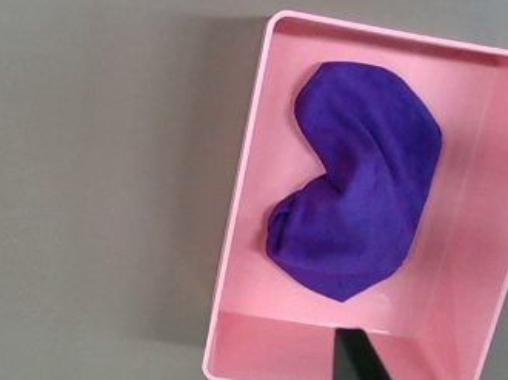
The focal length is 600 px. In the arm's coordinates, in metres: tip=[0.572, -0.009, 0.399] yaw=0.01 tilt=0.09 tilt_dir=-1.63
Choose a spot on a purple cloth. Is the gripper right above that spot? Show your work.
Purple cloth: pixel (342, 233)
Where the gripper would land: (190, 98)
Error right in the picture ≈ 0.139 m
Error up in the picture ≈ -0.120 m
Picture right, in the arm's axes = (cos(yaw), sin(yaw)) = (cos(0.01), sin(0.01)) = (1.000, 0.010)
Picture up, in the arm's axes = (-sin(yaw), cos(yaw)) = (-0.010, 1.000)
Move = error right × picture right + error up × picture up = 0.139 × (1.000, 0.010) + (-0.120) × (-0.010, 1.000) = (0.140, -0.119) m
Goal = tip + move = (0.572, -0.009) + (0.140, -0.119) = (0.712, -0.128) m
Length of the move = √(0.140² + (-0.119)²) = 0.184 m
Lined up (within 0.02 m)? 0.184 ≥ 0.02, so no
